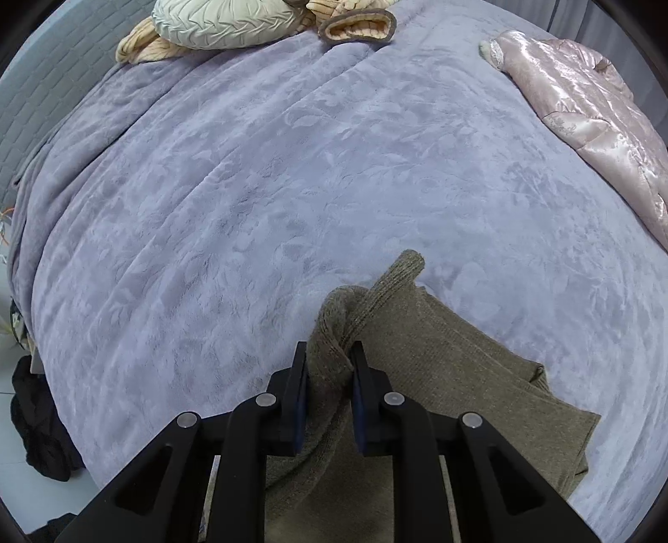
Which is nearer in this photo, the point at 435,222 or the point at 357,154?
the point at 435,222

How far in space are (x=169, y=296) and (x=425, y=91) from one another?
0.385m

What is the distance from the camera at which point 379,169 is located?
0.774 feet

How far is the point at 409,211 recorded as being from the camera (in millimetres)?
220

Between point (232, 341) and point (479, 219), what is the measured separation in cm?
24.9

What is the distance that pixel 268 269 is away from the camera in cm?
22.4

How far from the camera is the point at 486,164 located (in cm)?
22.3

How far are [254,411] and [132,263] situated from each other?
27.9 centimetres

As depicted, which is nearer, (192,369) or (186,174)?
(192,369)

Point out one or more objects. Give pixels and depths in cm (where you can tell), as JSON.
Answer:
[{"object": "pink satin jacket", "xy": [588, 102]}, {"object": "garment", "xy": [461, 376], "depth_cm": 15.6}, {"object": "cream pillow", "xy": [224, 21]}]

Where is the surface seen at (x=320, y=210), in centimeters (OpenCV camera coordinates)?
(-1.2, -5.5, 23.1)

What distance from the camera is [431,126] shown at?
0.244 m

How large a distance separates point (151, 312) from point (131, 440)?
0.530ft

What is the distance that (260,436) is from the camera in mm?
59

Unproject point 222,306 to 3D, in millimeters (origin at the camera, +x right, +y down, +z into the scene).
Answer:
(-101, 31, 219)

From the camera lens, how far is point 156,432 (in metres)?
0.186

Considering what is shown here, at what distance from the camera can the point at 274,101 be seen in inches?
11.33

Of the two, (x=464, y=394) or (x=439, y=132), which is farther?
(x=439, y=132)
